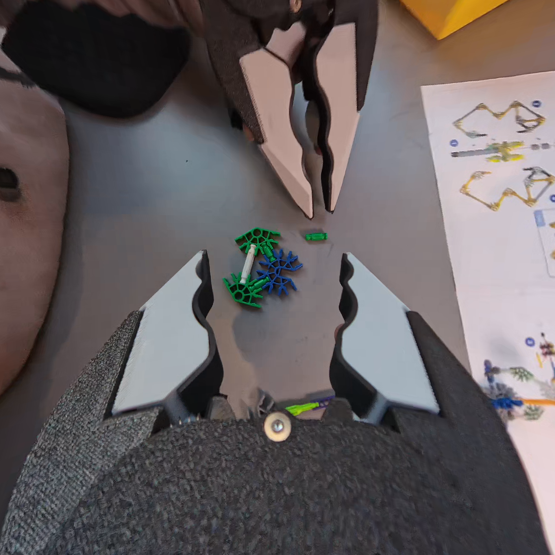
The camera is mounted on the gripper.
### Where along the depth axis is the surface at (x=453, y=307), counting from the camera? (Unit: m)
It's about 0.178 m away.

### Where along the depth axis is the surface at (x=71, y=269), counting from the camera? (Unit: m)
It's about 0.200 m away.

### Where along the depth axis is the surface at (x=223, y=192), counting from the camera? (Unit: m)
It's about 0.205 m away.

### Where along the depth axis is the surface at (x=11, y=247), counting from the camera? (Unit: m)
It's about 0.169 m away.

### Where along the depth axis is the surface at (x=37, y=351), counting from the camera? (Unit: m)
It's about 0.189 m away.

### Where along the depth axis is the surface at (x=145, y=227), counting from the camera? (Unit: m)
It's about 0.203 m away.

